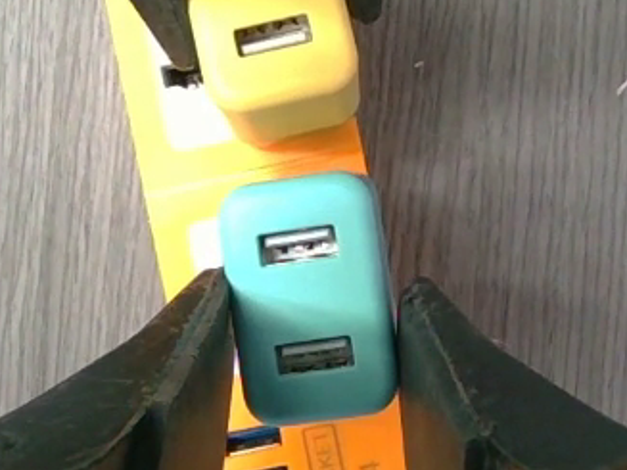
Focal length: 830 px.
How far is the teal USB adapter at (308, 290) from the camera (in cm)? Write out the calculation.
Actual size: about 3.9 cm
Edges: (292, 179), (328, 418)
Size in pixels = sqrt((328 - 292)^2 + (418 - 179)^2) = 242 px
Depth = focal length * actual size / size in pixels = 830 * 3.9 / 242 = 13.4 cm
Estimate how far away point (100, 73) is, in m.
0.218
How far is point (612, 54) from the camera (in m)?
0.203
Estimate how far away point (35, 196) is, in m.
0.220
